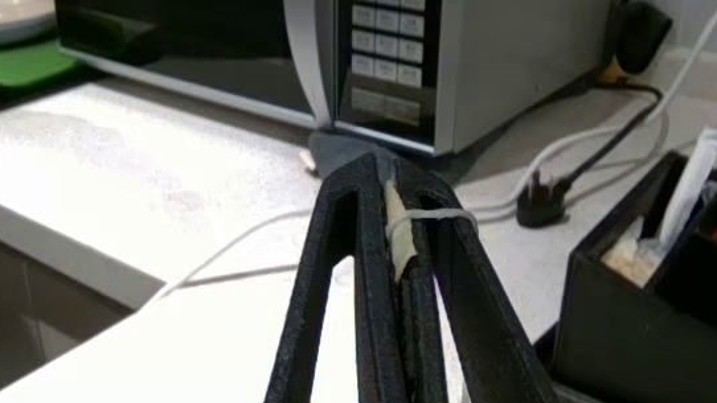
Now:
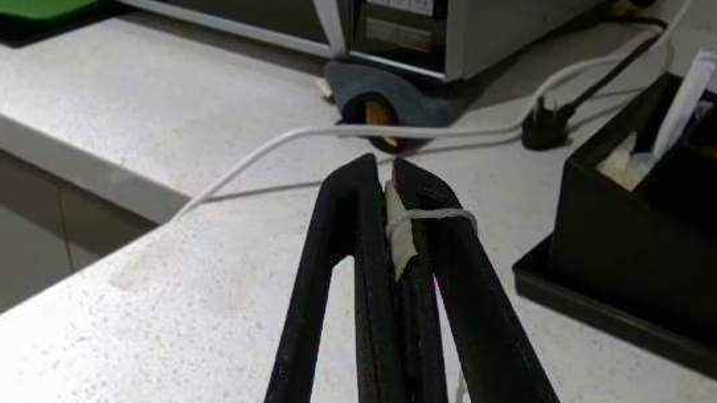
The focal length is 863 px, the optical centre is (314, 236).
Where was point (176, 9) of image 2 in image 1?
[154, 76]
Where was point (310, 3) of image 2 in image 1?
[293, 71]
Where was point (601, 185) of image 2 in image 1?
[608, 278]
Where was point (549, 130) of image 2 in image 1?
[545, 206]
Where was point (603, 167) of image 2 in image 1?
[610, 258]
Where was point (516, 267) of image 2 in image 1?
hidden
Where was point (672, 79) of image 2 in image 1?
[677, 159]
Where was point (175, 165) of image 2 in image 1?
[152, 246]
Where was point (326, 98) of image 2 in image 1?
[309, 171]
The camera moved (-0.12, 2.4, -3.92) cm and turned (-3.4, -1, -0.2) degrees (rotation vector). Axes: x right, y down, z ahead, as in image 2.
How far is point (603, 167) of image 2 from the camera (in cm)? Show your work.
Same point in image 1: (610, 258)
Lens distortion: small
Without the rotation = (610, 258) rotated by (3.4, 1, 0.2) degrees = (627, 208)
Shift in y = 208 - 167 = 41 px
Pixels from centre = 208 - 236 = -28 px
Depth = (focal length * move down - pixels from centre * move ahead) / shift = (863 * 2.4 - (-28) * (-3.92)) / 41 = (2071.2 - 109.76) / 41 = 1961.44 / 41 = 47.8 cm
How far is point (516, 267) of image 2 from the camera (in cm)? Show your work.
Same point in image 1: hidden, so can't triangulate
Depth by eye ≈ 50.5 cm
